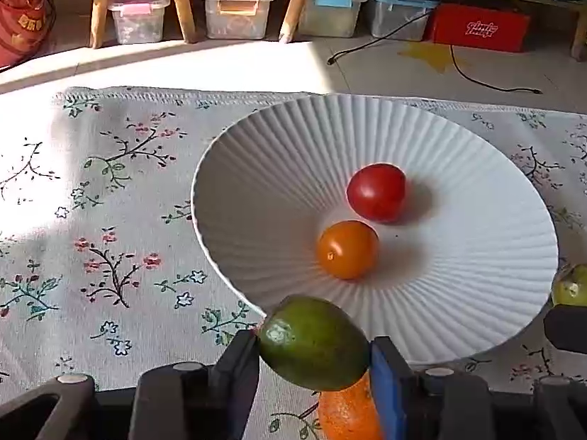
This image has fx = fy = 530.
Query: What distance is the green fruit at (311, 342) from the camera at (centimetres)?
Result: ~14.3 centimetres.
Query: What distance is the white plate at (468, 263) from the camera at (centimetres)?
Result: ~30.3 centimetres.
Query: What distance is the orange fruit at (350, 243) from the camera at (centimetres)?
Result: ~28.0 centimetres.
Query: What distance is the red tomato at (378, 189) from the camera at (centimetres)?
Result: ~31.5 centimetres.
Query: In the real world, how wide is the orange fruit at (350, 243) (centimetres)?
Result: ~3.3 centimetres.
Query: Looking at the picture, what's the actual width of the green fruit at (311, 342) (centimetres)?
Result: ~3.1 centimetres.
